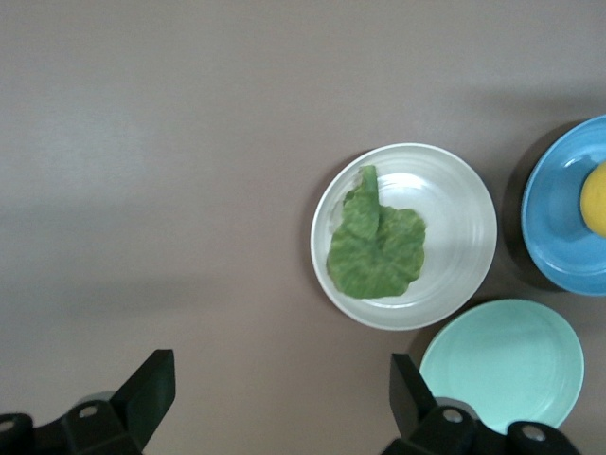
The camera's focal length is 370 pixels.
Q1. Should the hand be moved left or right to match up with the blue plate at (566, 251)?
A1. right

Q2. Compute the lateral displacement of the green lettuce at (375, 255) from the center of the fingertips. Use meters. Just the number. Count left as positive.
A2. -0.084

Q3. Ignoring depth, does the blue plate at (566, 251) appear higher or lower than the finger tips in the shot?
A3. higher

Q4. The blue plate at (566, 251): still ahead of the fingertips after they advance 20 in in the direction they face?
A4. no

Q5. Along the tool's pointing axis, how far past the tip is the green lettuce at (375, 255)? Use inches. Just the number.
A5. 9.0

